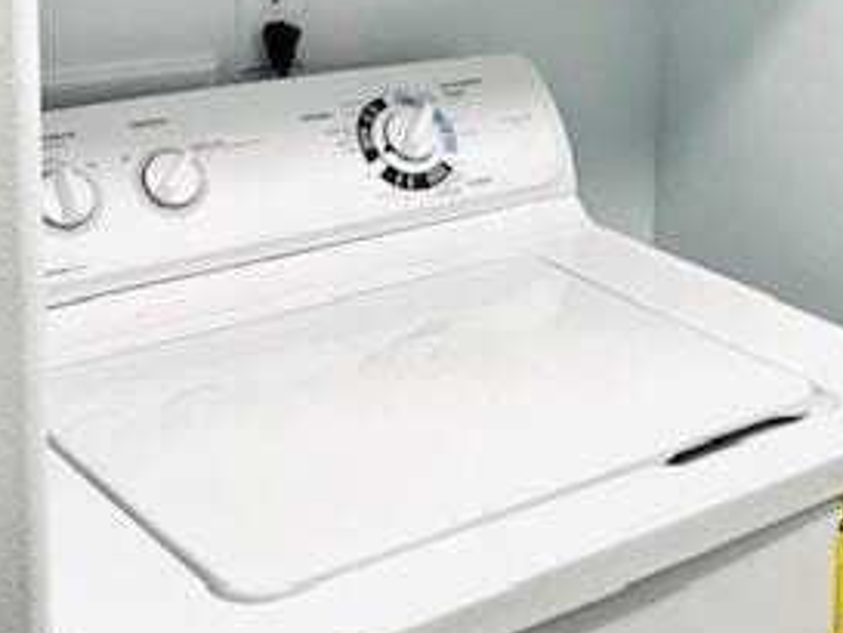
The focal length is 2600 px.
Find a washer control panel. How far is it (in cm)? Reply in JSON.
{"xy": [285, 165], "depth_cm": 229.0}
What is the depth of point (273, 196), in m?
2.27
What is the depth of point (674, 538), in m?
1.93
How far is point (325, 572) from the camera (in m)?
1.83
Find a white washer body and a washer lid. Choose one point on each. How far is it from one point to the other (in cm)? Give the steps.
White washer body: at (461, 569), depth ≈ 184.9 cm
Washer lid: at (396, 415), depth ≈ 202.8 cm
Offset in the image plane ≈ 10.1 cm
Depth offset = 202.8 - 184.9 = 17.9 cm
Straight-line distance = √(offset in the image plane² + depth offset²) = √(10.1² + 17.9²) = 20.6 cm
